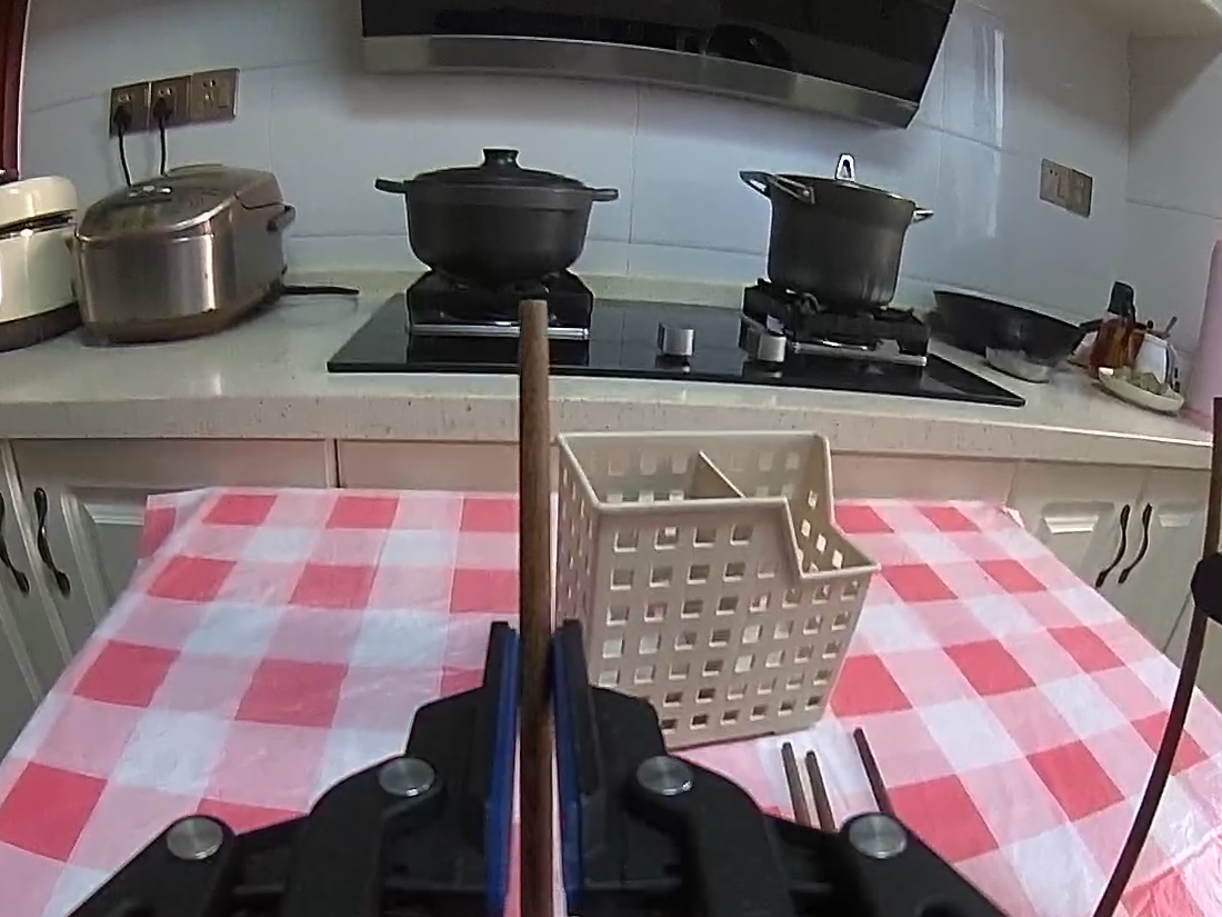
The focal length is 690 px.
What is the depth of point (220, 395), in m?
0.563
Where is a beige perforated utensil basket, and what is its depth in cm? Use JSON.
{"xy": [714, 589], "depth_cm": 28.8}
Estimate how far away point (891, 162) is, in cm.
105.4
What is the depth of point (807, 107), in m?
0.939
